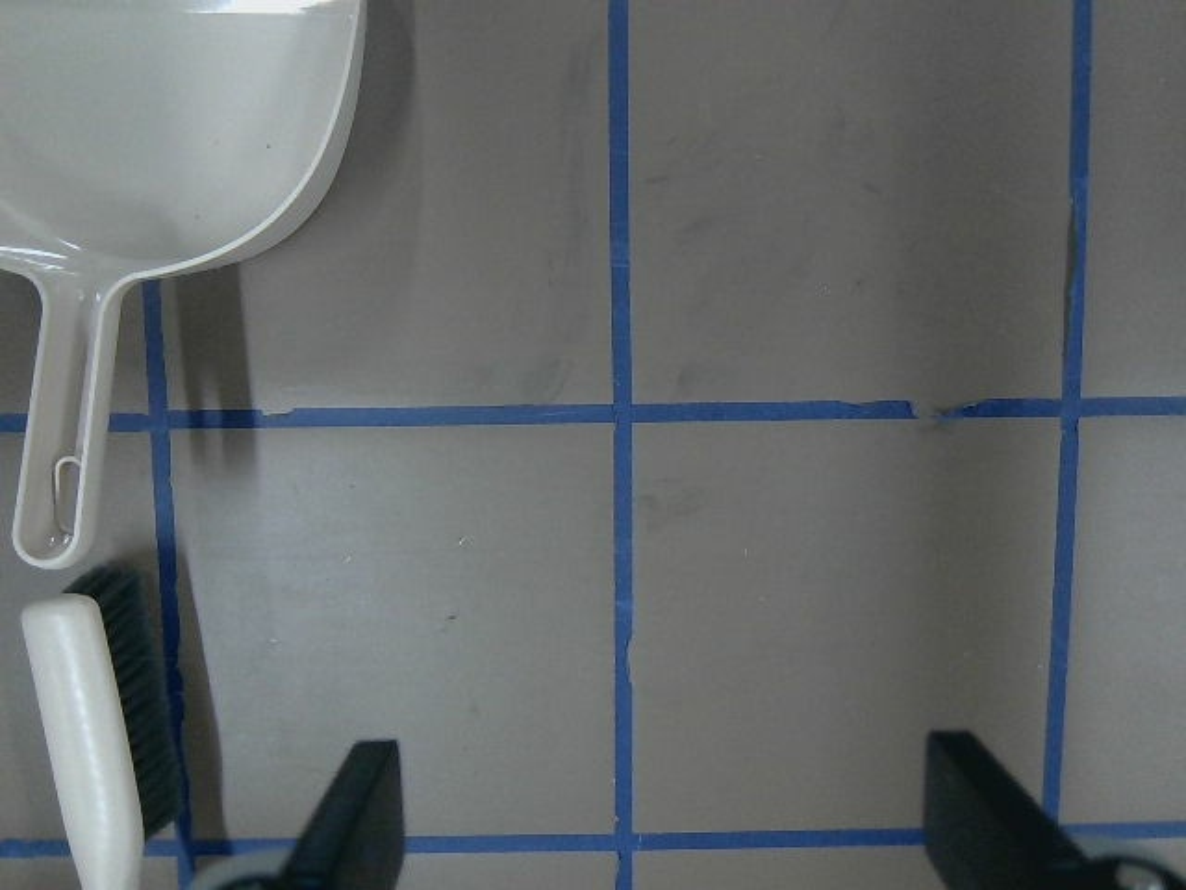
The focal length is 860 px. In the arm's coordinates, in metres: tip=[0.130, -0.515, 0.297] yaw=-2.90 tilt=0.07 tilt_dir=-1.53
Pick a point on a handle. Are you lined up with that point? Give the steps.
Handle: pixel (80, 316)
Where the gripper would land: (617, 536)
Offset right in the picture ≈ -0.237 m
Offset up in the picture ≈ 0.114 m
Picture right, in the arm's axes = (cos(yaw), sin(yaw)) = (cos(-2.90), sin(-2.90)) = (-0.971, -0.239)
Picture up, in the arm's axes = (-sin(yaw), cos(yaw)) = (0.239, -0.971)
Move = offset right · picture right + offset up · picture up = -0.237 · (-0.971, -0.239) + 0.114 · (0.239, -0.971) = (0.257, -0.054) m
Target = tip + move = (0.130, -0.515) + (0.257, -0.054) = (0.387, -0.569) m
Distance to move = √(0.257² + (-0.054)²) = 0.263 m
Lined up (within 0.02 m)? 0.263 ≥ 0.02, so no
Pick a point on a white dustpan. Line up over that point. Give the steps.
White dustpan: pixel (175, 130)
Where the gripper would land: (617, 536)
Offset right in the picture ≈ -0.219 m
Offset up in the picture ≈ 0.214 m
Picture right, in the arm's axes = (cos(yaw), sin(yaw)) = (cos(-2.90), sin(-2.90)) = (-0.971, -0.239)
Picture up, in the arm's axes = (-sin(yaw), cos(yaw)) = (0.239, -0.971)
Move = offset right · picture right + offset up · picture up = -0.219 · (-0.971, -0.239) + 0.214 · (0.239, -0.971) = (0.264, -0.155) m
Target = tip + move = (0.130, -0.515) + (0.264, -0.155) = (0.394, -0.670) m
Distance to move = √(0.264² + (-0.155)²) = 0.306 m
Lined up already (within 0.02 m)? 0.306 ≥ 0.02, so no
